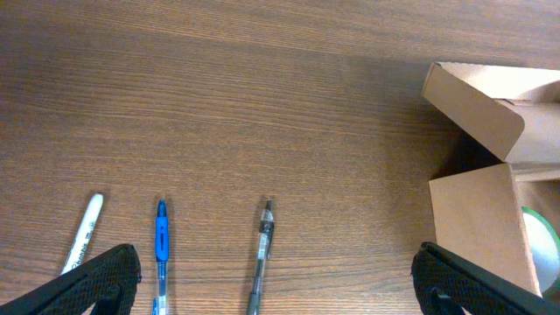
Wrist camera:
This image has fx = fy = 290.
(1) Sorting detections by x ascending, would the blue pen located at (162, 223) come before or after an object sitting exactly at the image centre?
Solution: before
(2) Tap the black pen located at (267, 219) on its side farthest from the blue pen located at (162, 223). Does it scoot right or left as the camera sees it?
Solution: left
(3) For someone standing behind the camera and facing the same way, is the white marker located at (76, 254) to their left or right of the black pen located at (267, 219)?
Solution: left
